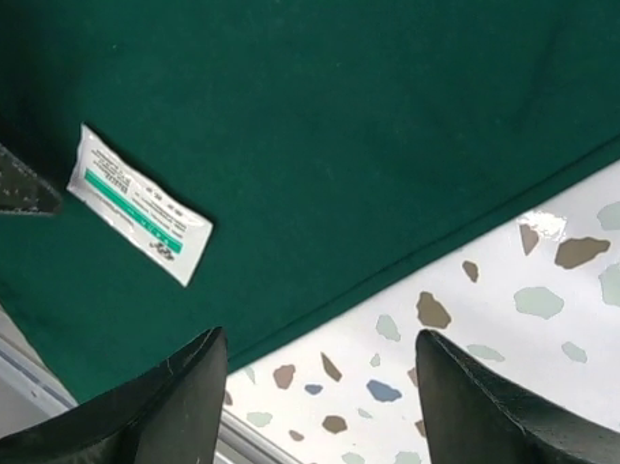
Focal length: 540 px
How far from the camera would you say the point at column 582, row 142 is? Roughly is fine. 19 cm.
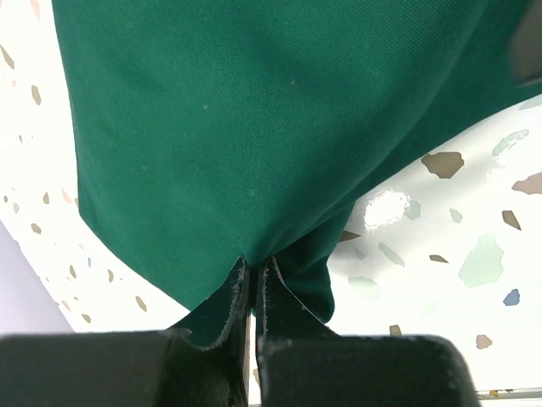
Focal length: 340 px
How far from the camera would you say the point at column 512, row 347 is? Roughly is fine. 19 cm.
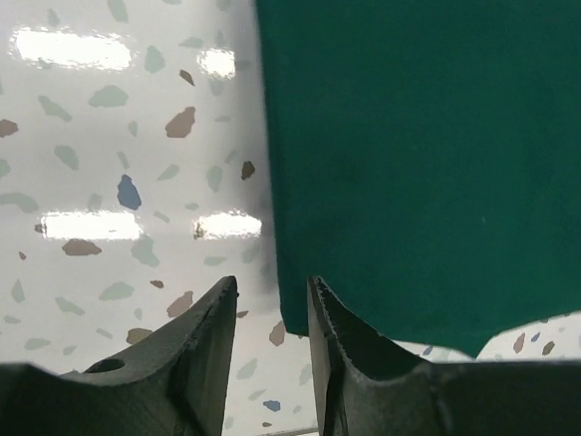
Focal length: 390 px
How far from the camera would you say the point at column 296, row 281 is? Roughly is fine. 27 cm.
